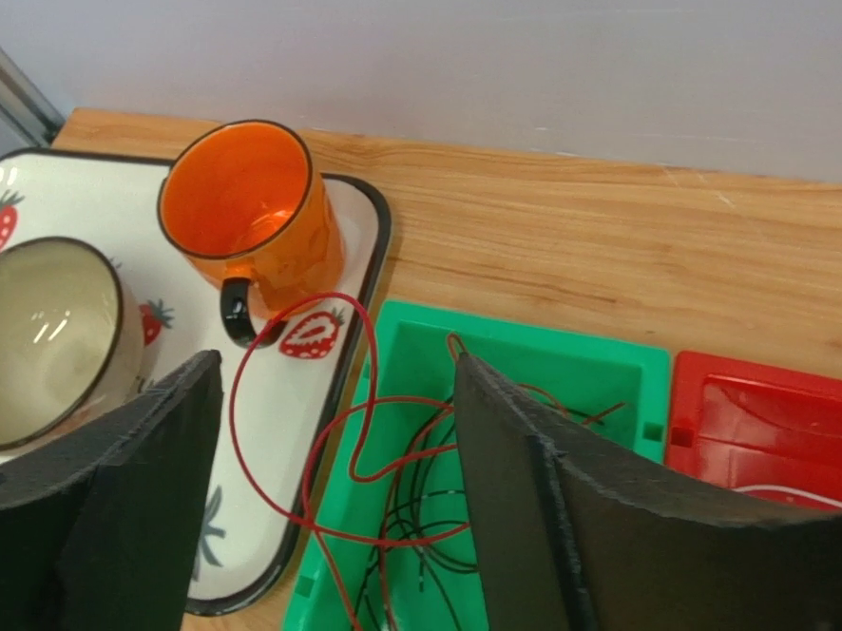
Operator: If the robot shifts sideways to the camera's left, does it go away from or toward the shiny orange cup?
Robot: Toward.
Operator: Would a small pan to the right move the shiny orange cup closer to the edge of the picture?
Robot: Yes.
